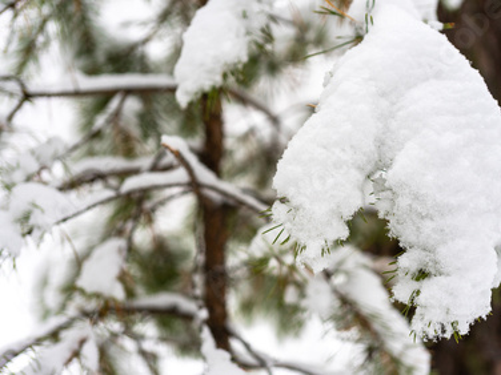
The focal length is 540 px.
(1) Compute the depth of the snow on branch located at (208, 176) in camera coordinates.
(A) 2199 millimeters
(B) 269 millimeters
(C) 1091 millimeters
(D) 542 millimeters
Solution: (C)
